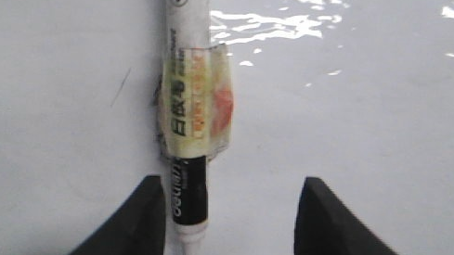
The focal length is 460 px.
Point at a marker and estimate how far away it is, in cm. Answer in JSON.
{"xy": [188, 88], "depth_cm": 16.0}
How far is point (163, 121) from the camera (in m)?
0.172
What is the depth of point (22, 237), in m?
0.189
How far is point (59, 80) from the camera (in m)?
0.178
